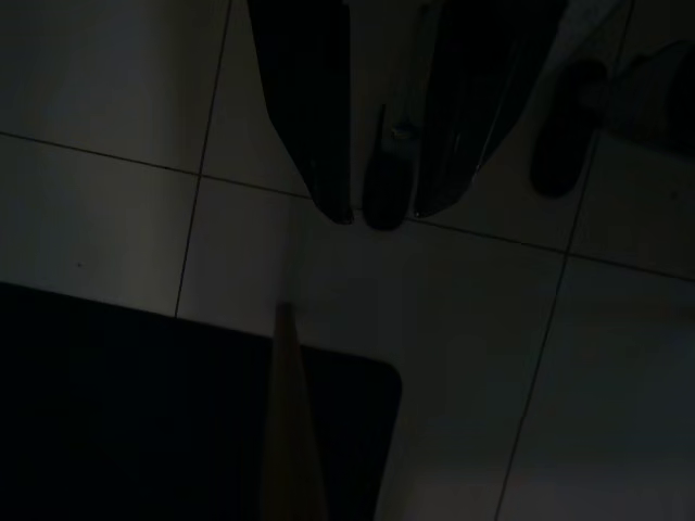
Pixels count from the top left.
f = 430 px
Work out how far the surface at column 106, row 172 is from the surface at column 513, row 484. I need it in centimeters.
80.8 centimeters.

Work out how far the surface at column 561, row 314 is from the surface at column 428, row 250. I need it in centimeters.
22.7 centimeters.

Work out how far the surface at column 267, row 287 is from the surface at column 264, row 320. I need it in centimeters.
5.3 centimeters.

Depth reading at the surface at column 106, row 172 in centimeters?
65.4 centimeters.

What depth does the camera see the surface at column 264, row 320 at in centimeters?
66.8 centimeters.

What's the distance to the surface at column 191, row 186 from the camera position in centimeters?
65.1 centimeters.

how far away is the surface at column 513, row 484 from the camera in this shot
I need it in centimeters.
69.2 centimeters.

